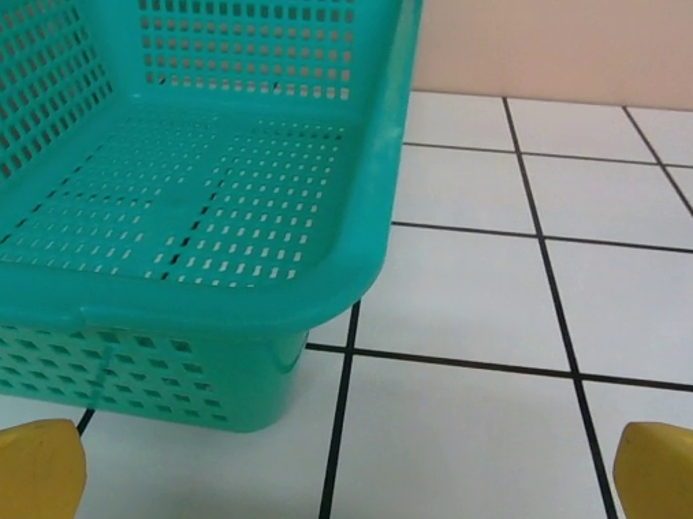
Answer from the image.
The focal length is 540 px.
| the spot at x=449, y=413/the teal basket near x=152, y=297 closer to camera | teal basket near x=152, y=297 |
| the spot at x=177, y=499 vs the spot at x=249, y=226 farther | spot at x=249, y=226 |
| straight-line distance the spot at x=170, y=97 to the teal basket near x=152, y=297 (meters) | 0.348 |
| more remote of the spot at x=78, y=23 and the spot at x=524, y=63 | spot at x=524, y=63 |
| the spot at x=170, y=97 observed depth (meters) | 0.422 |
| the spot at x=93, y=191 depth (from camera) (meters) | 0.328 |
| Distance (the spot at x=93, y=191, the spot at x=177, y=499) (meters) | 0.210 |
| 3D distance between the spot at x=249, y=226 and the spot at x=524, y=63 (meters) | 0.283 |
